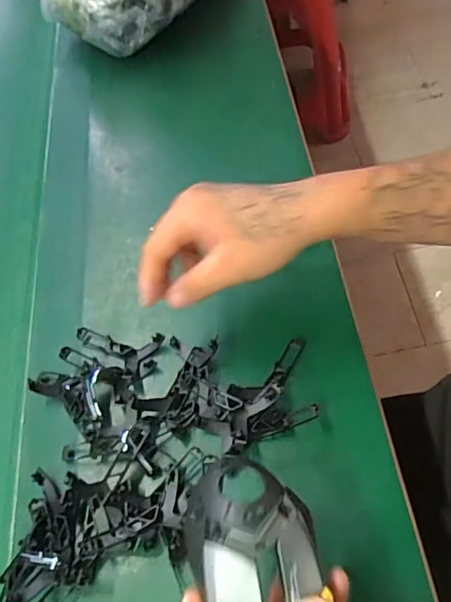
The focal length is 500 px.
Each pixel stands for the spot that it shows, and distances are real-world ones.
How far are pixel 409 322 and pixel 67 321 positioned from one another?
3.141 ft

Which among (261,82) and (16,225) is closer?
(16,225)

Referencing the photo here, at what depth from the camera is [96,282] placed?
513mm

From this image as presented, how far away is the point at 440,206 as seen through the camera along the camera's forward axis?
1.179 feet

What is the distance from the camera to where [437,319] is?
121.1cm

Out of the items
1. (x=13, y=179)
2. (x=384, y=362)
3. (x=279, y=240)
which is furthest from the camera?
(x=384, y=362)

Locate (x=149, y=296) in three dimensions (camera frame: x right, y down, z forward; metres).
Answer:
(-0.056, -0.001, 0.395)

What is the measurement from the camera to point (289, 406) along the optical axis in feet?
1.355

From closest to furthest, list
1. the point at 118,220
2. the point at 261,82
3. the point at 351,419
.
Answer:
the point at 351,419
the point at 118,220
the point at 261,82

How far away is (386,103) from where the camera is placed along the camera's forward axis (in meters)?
1.661

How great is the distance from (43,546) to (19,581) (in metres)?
0.026

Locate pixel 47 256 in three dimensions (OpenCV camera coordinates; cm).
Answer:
(-17.3, -4.0, 53.2)

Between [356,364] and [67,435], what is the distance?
0.826ft

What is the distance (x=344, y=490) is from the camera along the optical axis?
1.213ft

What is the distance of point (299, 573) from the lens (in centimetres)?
25.1

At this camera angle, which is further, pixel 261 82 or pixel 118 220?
pixel 261 82

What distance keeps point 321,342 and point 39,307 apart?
259mm

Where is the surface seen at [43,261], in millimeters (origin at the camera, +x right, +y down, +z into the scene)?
(-175, -34, 526)

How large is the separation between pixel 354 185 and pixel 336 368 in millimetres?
155

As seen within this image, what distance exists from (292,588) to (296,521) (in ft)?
0.112

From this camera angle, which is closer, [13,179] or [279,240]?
[279,240]

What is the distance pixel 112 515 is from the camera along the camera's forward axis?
0.366 meters

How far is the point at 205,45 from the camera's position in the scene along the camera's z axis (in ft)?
2.344
